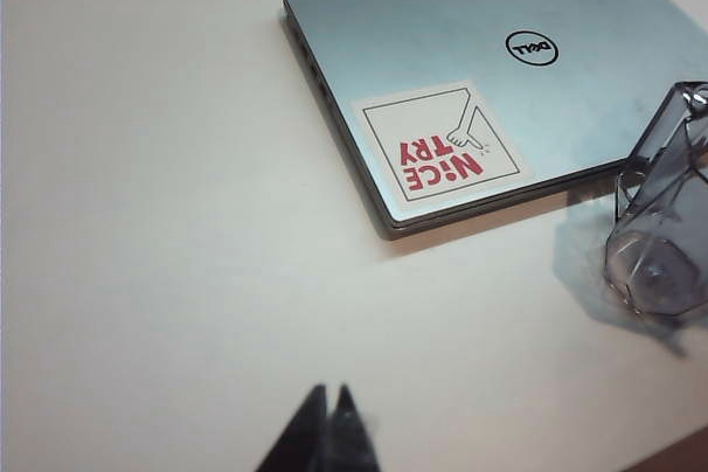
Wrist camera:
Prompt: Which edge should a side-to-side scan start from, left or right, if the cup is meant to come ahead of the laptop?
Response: right

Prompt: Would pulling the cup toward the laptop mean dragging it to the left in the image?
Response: yes

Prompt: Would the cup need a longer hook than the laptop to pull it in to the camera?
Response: no

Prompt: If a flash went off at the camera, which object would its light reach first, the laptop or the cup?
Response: the cup

